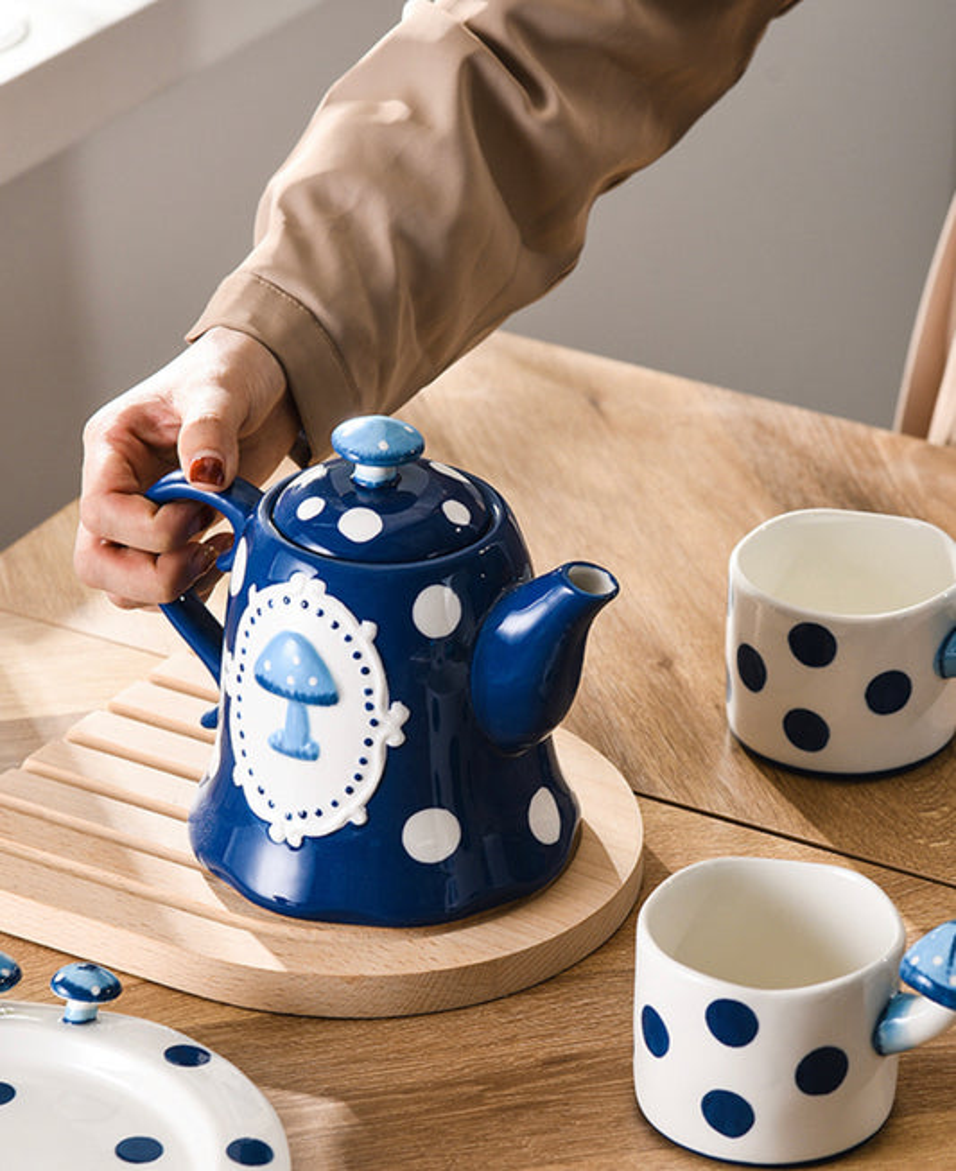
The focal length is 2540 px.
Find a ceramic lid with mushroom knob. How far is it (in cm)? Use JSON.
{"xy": [381, 499], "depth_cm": 92.5}
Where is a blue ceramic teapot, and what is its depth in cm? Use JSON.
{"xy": [384, 689], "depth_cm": 90.8}
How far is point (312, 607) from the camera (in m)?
0.907
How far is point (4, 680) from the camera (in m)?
1.139
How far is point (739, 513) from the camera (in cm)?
128.8
